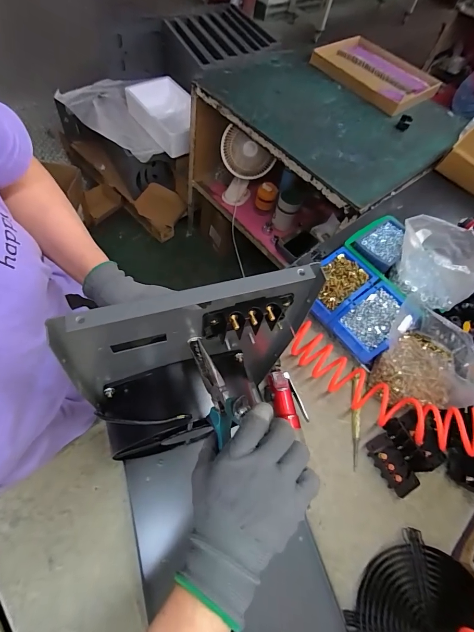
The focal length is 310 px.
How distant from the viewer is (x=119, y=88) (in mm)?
1544

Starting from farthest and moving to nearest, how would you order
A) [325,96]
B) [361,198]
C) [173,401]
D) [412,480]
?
[325,96] > [361,198] > [412,480] > [173,401]

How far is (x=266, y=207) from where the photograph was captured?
130.1cm

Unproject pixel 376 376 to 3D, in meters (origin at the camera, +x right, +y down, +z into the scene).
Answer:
(0.266, 0.115, 0.622)

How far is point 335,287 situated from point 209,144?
2.936 feet

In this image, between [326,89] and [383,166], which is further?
[326,89]

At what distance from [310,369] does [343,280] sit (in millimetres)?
202

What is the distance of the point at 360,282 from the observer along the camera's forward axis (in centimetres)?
67.6

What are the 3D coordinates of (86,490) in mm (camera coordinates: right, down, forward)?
(-239, 273, 492)

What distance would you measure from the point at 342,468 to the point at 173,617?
41.2 centimetres

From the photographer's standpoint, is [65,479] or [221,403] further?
[65,479]

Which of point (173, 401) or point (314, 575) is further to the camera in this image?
point (314, 575)

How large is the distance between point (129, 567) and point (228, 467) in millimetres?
332

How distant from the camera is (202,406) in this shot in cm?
36.9

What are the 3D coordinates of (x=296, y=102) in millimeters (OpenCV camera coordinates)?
(204, -742, 1073)

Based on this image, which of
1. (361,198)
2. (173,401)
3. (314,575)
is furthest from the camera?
(361,198)

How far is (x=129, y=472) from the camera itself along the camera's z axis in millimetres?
512

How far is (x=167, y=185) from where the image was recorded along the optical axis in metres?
1.590

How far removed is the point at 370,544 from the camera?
0.519 meters

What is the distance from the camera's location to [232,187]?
1.319 m

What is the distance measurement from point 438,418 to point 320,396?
19.2 cm

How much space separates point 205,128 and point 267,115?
0.269 m

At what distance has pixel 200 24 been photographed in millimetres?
1502
